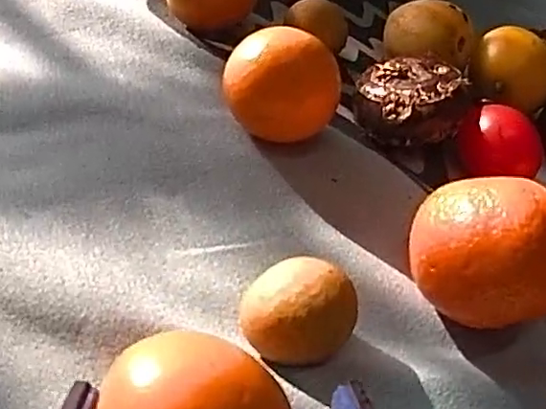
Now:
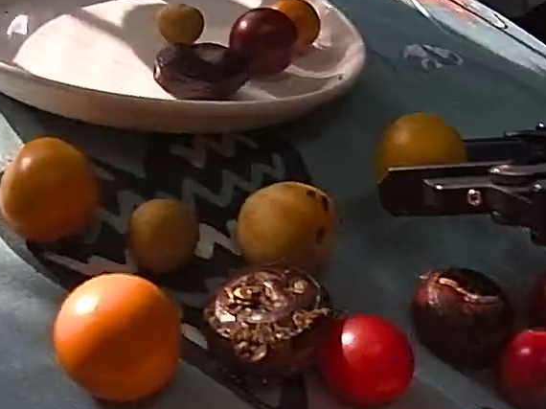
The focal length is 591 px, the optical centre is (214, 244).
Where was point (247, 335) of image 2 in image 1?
[395, 98]
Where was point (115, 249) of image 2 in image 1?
hidden
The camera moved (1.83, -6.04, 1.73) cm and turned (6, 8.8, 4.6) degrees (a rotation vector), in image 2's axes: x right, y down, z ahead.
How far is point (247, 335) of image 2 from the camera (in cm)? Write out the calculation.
Match in image 1: (395, 98)
Lens distortion: too large to triangulate
Depth by eye: about 18.1 cm
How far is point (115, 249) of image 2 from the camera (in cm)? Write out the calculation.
Match in image 1: hidden, so can't triangulate
Depth by eye: about 22.4 cm
